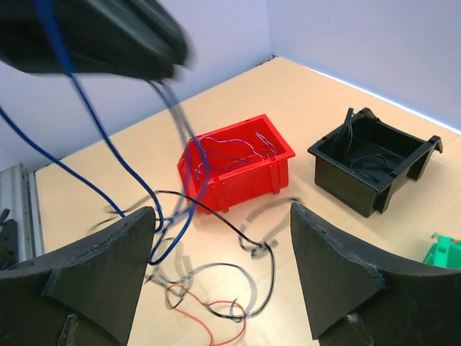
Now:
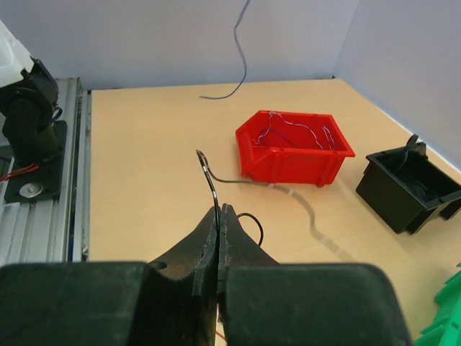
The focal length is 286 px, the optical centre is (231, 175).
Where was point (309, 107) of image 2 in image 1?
[253, 103]
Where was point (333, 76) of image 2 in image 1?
[273, 55]
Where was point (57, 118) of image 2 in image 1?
[5, 218]
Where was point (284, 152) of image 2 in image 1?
[219, 181]
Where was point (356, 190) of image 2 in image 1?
[316, 182]
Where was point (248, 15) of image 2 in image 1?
hidden
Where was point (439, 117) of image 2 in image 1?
[383, 67]
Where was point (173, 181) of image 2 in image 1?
hidden
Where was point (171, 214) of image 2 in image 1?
hidden
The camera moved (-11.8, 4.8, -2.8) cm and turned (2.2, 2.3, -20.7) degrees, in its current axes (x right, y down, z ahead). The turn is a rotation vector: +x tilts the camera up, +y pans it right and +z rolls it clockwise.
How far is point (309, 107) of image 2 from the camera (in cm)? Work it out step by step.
In image 1: (253, 103)
Lens distortion: small
Corrected for the turn = (253, 103) rotated by (-2.2, -2.3, 20.7) degrees = (263, 125)
Parallax in x = 263 - 309 = -46 px
Pixels from centre = 263 - 231 = 32 px
Depth = (focal length * move right - pixels from centre * move ahead) / parallax = (286 * (-11.8) - 32 * (-2.8)) / (-46) = (-3374.8 - (-89.6)) / (-46) = -3285.2 / (-46) = 71.4 cm
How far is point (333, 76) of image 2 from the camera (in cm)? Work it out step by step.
In image 1: (273, 55)
Lens distortion: small
Corrected for the turn = (273, 55) rotated by (-2.2, -2.3, 20.7) degrees = (298, 88)
Parallax in x = 298 - 333 = -35 px
Pixels from centre = 298 - 231 = 67 px
Depth = (focal length * move right - pixels from centre * move ahead) / parallax = (286 * (-11.8) - 67 * (-2.8)) / (-35) = (-3374.8 - (-187.6)) / (-35) = -3187.2 / (-35) = 91.1 cm
